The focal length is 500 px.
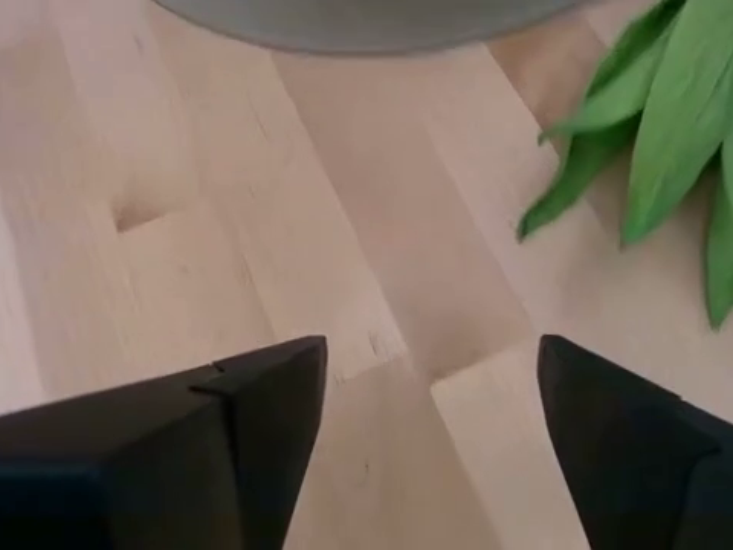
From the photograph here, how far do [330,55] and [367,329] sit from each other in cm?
13.4

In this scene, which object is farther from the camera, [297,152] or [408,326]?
[297,152]

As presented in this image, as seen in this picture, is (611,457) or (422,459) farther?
(422,459)

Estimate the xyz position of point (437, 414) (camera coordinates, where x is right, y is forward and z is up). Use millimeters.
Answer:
(27, 185, -52)

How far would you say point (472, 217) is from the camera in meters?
0.207

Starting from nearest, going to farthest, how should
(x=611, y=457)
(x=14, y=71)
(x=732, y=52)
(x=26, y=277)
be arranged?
(x=611, y=457), (x=732, y=52), (x=26, y=277), (x=14, y=71)

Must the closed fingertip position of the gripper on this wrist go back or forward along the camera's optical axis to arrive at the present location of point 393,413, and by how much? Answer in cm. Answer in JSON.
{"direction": "forward", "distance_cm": 7.8}

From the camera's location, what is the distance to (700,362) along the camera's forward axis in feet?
0.594

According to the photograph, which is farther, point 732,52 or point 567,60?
point 567,60

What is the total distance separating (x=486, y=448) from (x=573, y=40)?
0.618 ft

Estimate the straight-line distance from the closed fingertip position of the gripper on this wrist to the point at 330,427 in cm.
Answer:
9.1

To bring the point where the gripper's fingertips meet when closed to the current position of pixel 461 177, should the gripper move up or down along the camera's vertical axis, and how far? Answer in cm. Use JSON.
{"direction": "up", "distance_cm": 6.0}

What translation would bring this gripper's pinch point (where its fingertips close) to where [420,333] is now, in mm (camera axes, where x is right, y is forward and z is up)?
(8, 86, -5)

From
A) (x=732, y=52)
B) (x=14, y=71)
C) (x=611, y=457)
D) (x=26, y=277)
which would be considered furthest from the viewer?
(x=14, y=71)

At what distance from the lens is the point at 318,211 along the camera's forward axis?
8.41 inches

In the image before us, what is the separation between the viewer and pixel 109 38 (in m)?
0.251

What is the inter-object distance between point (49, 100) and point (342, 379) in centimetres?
19.7

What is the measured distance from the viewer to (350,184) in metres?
0.216

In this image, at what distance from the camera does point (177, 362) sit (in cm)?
19.8

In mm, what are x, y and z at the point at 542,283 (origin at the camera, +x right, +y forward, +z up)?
(70, 196, -3)

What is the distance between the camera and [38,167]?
231 millimetres

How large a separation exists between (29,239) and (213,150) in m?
0.088

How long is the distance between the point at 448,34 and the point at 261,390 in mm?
213

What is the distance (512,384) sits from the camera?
0.186 m

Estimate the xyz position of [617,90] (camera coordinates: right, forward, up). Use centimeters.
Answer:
(9.6, 18.6, 7.0)

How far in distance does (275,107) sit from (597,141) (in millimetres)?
142

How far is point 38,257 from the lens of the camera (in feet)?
0.712
